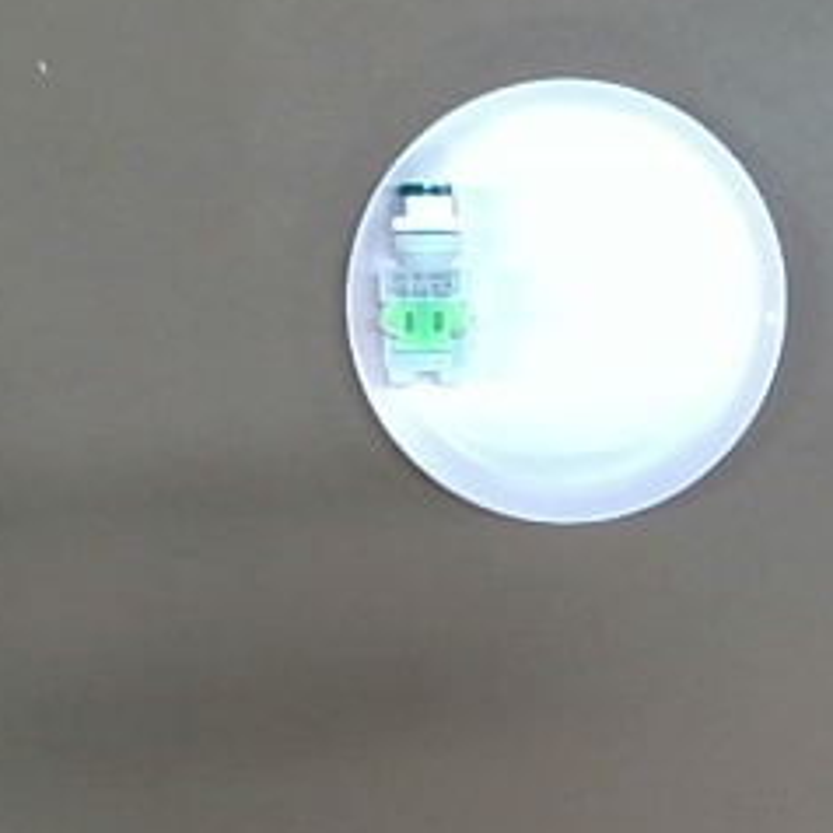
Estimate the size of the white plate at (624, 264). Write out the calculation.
Real size ≈ 18.3 cm
Edges: (567, 82), (567, 519)
Size in pixels = 519 - 82 = 437 px
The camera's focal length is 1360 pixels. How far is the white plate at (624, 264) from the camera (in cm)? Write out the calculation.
Depth = focal length · real size / size in pixels = 1360 · 18.3 / 437 = 57.0 cm
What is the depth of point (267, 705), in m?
0.617
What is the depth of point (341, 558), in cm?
60.5
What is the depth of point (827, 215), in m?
0.576
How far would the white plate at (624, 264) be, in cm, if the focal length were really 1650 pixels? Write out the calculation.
Depth = focal length · real size / size in pixels = 1650 · 18.3 / 437 = 69.1 cm
